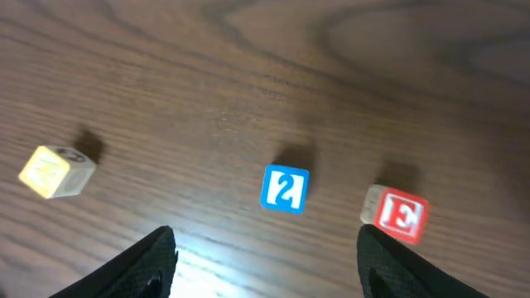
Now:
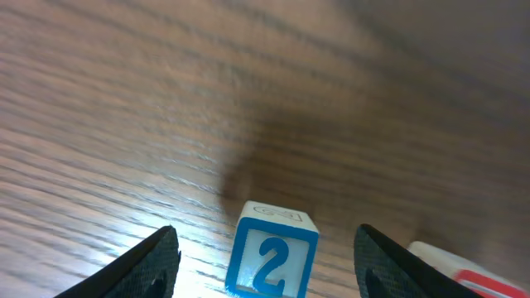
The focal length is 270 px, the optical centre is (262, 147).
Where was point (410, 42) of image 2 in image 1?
[364, 64]
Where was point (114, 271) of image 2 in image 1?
on the gripper
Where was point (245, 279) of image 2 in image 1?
[271, 199]
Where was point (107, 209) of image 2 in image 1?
[188, 174]
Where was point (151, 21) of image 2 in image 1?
[209, 63]
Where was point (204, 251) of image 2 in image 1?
[246, 196]
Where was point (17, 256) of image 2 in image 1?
[139, 203]
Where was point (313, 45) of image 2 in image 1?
[305, 70]
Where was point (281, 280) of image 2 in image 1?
[290, 196]
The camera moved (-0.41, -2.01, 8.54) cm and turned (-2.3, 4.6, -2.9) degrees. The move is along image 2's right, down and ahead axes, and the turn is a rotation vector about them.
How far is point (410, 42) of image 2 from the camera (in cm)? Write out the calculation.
Same point in image 1: (364, 64)
Lens distortion: small
Corrected for the turn = (364, 64) rotated by (2.3, -4.6, 2.9) degrees = (345, 59)
Parallax in x = 345 − 410 = -65 px
Pixels from centre = 345 − 262 = 83 px
Depth = (focal length × move right − pixels from centre × move ahead) / parallax = (270 × (-0.41) − 83 × 8.54) / (-65) = (-110.7 − 708.82) / (-65) = -819.52 / (-65) = 12.6 cm
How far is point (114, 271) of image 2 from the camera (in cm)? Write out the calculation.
Same point in image 1: it moves with the camera, so can't triangulate
Estimated depth ≈ 6.2 cm
